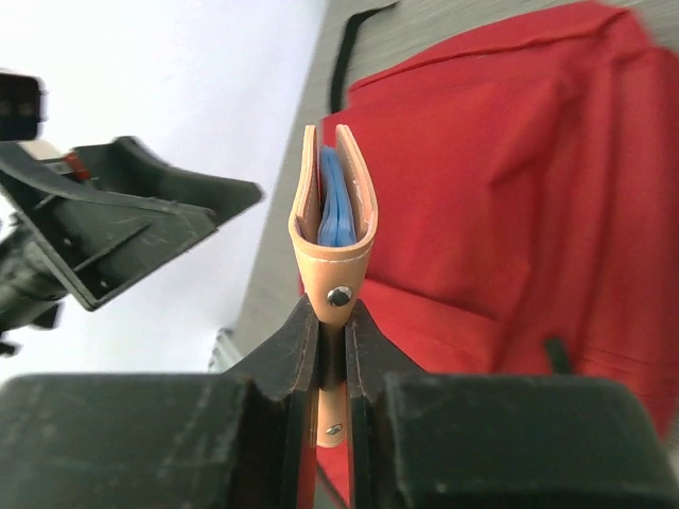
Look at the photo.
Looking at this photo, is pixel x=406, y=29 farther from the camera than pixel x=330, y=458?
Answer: Yes.
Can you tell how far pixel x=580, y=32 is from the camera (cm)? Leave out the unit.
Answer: 22.7
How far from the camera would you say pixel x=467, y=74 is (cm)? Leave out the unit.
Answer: 28.8
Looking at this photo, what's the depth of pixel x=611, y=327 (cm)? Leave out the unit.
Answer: 20.8
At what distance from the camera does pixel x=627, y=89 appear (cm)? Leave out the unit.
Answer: 21.5
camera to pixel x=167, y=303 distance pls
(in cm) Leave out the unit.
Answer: 77.9
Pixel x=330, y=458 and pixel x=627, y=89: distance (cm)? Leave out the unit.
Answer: 36.7
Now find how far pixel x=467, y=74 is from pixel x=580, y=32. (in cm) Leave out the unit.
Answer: 7.5
